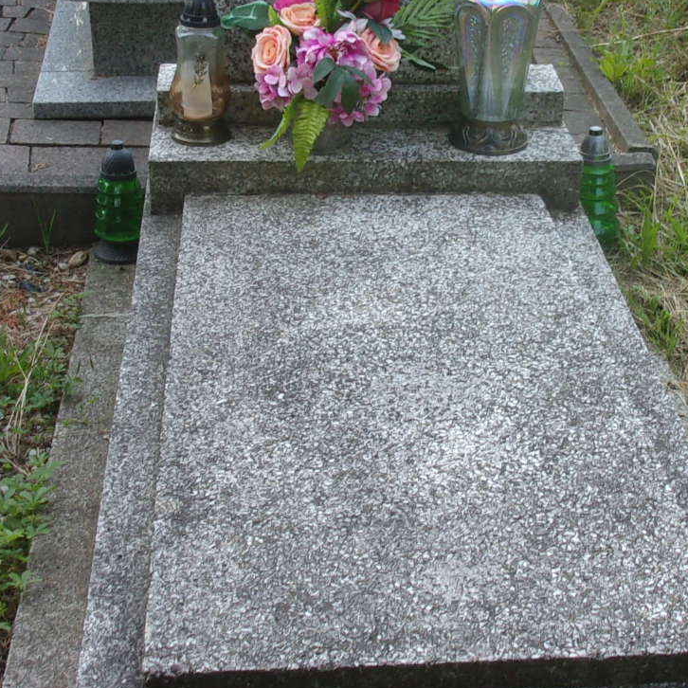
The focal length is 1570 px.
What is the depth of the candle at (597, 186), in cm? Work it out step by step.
Edge pixels: (597, 125), (603, 246)
True size ≈ 24.6 cm
Size in the image = sqrt((603 - 597)^2 + (246 - 125)^2) = 121 px
Distance from the camera = focal length * true size / size in the image = 1570 * 24.6 / 121 = 319.2 cm
